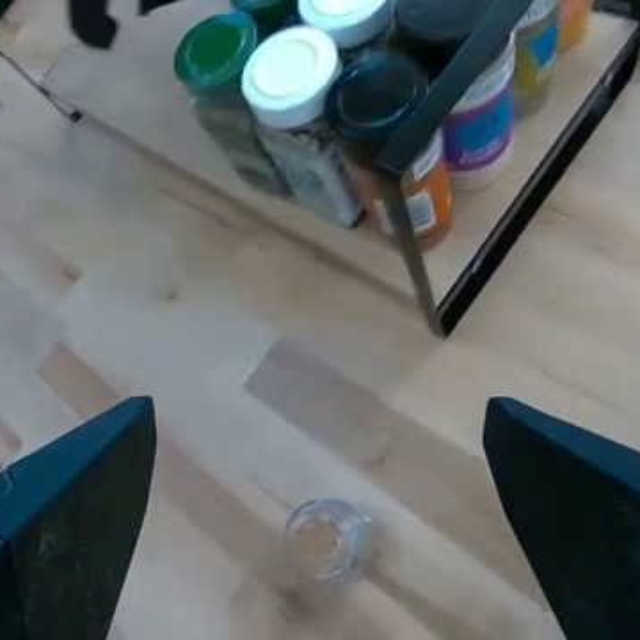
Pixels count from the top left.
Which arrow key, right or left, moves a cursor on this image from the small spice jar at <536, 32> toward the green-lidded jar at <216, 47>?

left

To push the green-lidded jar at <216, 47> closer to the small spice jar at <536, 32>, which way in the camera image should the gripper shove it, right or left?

right

